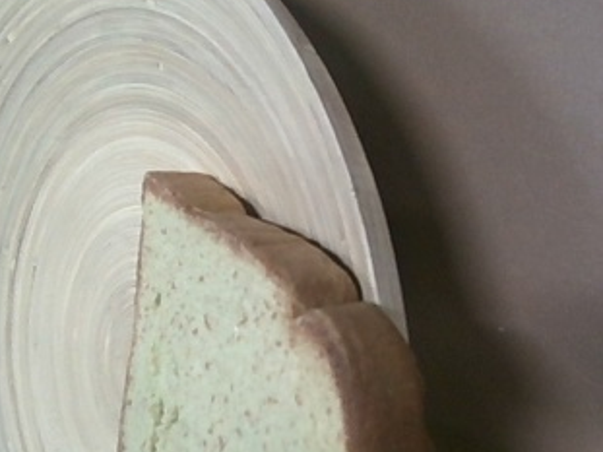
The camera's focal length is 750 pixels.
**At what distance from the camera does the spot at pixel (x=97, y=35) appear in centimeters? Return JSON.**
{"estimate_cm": 27.8}

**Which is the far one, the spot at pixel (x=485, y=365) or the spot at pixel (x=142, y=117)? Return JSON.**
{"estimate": "spot at pixel (x=142, y=117)"}

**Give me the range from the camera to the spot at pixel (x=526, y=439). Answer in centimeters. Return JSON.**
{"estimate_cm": 18.2}

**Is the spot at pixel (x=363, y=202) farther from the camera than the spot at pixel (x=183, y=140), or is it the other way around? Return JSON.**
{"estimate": "spot at pixel (x=183, y=140)"}

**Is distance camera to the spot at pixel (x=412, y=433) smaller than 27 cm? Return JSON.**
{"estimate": true}

